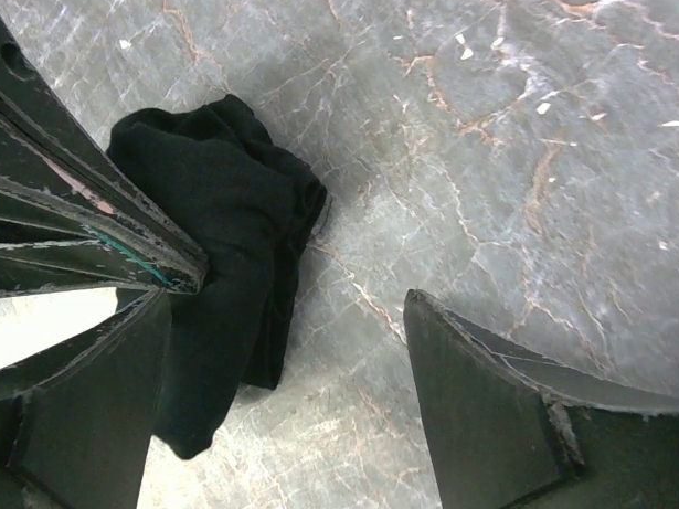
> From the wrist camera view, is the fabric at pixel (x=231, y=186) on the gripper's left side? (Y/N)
Y
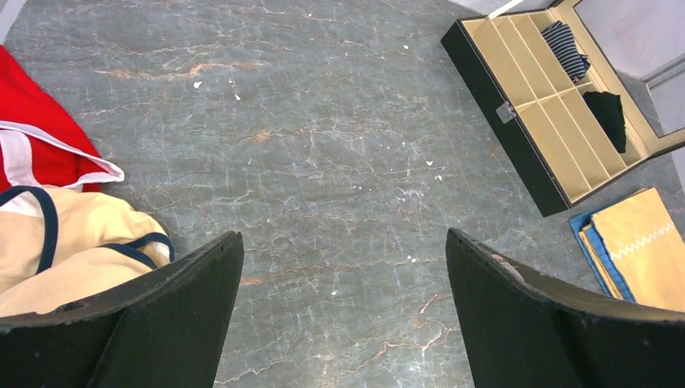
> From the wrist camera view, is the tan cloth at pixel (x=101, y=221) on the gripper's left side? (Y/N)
Y
